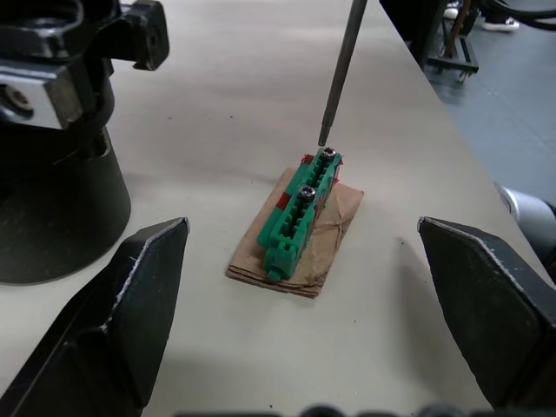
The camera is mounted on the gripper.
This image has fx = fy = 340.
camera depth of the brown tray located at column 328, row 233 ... 0.11 meters
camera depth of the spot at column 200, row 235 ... 0.11 meters
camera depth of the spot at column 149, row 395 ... 0.07 meters
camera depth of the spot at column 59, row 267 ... 0.09 meters
